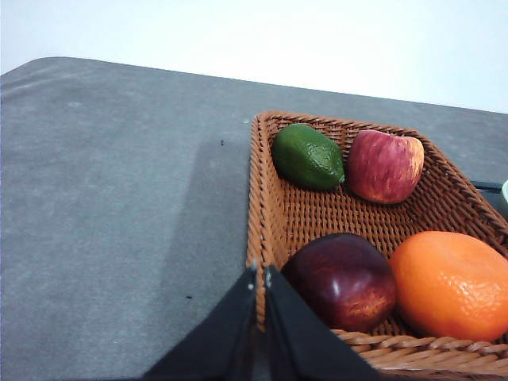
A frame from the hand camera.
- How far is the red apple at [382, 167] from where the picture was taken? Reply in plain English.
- The red apple at [382, 167] sits about 33.3 centimetres away.
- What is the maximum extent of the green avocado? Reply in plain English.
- I make the green avocado about 8.2 centimetres.
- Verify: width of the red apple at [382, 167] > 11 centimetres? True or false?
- false
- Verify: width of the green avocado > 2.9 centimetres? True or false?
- true
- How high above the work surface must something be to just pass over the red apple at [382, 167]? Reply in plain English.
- It reaches 8.2 centimetres.
